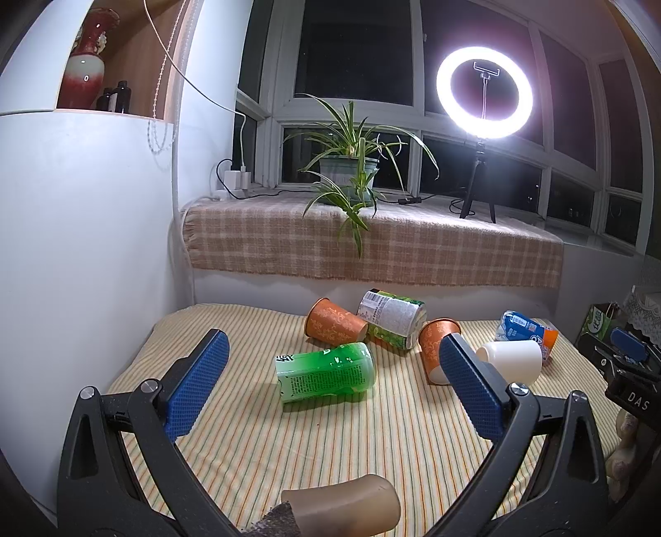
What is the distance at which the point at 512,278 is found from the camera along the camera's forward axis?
1.609 ft

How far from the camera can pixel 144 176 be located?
0.364 meters

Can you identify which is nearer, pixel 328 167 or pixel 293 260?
pixel 293 260

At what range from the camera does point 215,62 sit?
18.78 inches

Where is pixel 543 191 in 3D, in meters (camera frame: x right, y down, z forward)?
(1.299, -0.429, 1.113)

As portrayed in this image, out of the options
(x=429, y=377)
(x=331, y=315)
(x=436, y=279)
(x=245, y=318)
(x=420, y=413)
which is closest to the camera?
(x=420, y=413)

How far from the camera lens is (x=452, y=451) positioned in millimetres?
203

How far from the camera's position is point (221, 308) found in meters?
0.478

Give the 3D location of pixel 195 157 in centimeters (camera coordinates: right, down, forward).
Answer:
(-33.0, -25.1, 51.6)

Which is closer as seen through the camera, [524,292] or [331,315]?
[331,315]

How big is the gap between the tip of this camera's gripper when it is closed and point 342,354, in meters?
0.179

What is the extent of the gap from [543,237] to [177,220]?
85.7 centimetres

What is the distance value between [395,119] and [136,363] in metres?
1.284

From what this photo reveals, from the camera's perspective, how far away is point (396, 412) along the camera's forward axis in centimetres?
27.1

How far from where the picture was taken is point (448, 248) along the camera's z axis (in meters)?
0.475

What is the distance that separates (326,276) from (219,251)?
233 mm

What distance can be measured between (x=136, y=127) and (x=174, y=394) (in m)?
0.479

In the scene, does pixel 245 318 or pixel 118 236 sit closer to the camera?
pixel 118 236

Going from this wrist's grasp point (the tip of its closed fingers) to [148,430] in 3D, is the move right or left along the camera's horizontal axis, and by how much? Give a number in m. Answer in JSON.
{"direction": "left", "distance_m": 0.050}

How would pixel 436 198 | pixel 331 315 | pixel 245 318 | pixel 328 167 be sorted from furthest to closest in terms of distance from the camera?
pixel 436 198 → pixel 328 167 → pixel 245 318 → pixel 331 315

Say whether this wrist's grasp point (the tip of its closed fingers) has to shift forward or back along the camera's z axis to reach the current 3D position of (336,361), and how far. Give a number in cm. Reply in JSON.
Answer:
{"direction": "forward", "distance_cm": 15.1}

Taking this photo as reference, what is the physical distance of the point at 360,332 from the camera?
36.5 cm

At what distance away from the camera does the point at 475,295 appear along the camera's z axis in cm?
50.8

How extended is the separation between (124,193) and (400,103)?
119.3cm

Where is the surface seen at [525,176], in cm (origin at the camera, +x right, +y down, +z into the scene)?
(115.0, -50.2, 112.2)

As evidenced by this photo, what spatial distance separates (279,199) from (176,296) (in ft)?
1.166

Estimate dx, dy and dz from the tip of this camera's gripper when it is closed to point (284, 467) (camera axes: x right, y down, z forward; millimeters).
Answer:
(-48, 174, 61)
